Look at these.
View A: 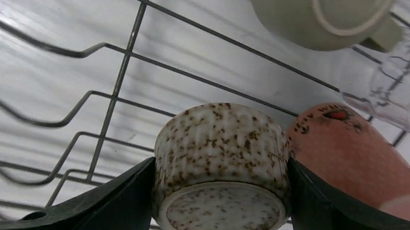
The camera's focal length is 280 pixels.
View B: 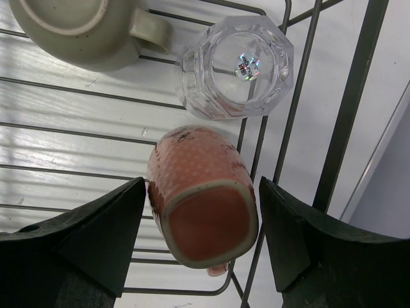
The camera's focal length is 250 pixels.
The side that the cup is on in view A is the right.
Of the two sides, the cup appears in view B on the left.
